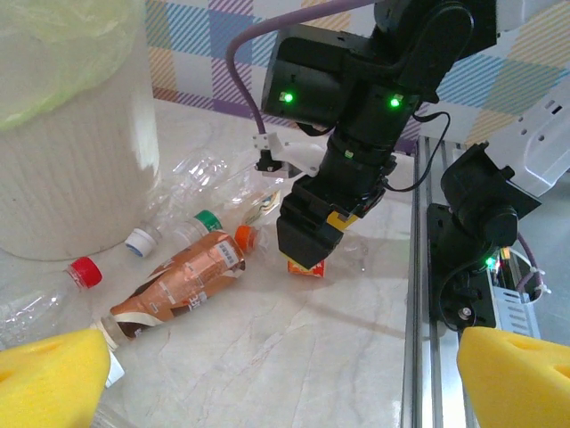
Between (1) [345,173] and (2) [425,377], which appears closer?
(1) [345,173]

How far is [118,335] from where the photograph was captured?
1.061 feet

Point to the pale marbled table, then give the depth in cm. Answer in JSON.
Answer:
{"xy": [294, 356], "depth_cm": 34.8}

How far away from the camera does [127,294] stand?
0.384m

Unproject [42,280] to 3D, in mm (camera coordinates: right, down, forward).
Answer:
(-267, 73, 388)

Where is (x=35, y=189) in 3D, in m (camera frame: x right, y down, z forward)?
(-0.230, -0.024, 0.325)

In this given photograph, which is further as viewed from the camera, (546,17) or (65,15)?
(546,17)

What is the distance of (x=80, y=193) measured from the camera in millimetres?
350

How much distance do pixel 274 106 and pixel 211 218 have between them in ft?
0.627

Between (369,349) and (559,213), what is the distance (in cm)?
41.9

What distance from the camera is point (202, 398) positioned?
0.314 meters

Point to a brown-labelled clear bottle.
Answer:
(178, 281)

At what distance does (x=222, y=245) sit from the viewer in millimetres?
361

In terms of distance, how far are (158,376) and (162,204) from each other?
233 mm

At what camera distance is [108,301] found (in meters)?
0.376

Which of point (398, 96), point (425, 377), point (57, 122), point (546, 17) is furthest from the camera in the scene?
point (546, 17)

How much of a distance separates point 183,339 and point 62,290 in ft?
0.492

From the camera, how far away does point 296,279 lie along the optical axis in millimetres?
416

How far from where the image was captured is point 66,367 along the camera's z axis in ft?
0.248
